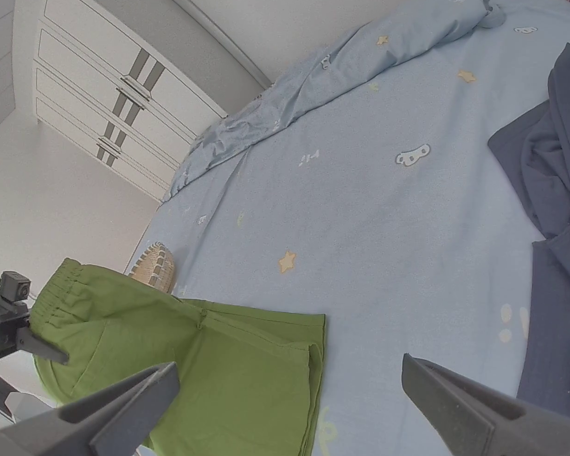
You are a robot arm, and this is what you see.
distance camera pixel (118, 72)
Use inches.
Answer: 47.2 inches.
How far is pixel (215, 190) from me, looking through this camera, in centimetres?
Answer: 78.4 centimetres.
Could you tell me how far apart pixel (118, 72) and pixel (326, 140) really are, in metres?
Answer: 1.570 metres.
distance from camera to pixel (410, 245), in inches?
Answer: 9.7 inches.
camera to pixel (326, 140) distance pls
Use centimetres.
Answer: 49.2 centimetres.
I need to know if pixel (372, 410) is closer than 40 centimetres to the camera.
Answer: Yes.
